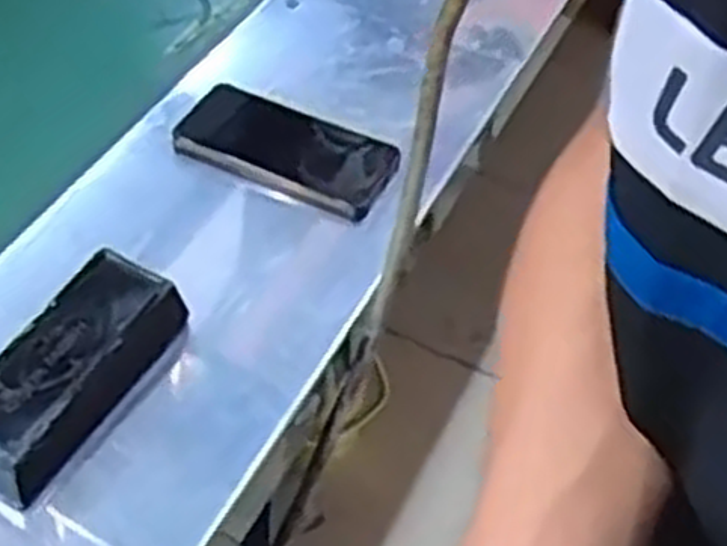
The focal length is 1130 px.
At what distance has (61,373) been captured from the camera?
25.34 inches

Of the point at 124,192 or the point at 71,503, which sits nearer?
the point at 71,503

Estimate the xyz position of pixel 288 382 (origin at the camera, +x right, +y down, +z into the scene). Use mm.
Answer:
(-46, 65, 695)

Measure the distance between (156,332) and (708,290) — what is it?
420mm

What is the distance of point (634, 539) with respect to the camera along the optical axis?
1.321 feet

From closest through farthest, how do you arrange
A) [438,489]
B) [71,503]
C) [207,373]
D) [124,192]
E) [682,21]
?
[682,21], [71,503], [207,373], [124,192], [438,489]

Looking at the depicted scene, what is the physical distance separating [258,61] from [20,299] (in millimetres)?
299

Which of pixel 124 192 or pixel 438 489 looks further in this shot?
pixel 438 489

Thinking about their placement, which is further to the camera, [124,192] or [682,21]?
[124,192]

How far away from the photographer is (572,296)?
0.421m

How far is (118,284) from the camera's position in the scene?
0.680 meters

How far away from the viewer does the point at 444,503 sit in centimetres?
148.9

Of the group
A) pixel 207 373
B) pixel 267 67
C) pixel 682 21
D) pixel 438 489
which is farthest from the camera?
pixel 438 489

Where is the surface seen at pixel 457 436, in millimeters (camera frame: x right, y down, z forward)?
(122, 212, 1532)

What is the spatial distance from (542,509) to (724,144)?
157mm

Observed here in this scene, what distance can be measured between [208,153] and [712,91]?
56.0 cm

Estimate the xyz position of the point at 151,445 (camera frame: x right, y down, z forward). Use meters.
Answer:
(-0.124, 0.100, 0.664)

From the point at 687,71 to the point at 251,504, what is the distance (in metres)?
0.428

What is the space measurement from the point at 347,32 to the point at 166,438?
1.376 ft

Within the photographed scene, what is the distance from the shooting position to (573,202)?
42.9 cm

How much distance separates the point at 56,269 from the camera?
74.9 cm

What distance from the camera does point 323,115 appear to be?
85.9 cm

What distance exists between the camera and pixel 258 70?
89.9 cm
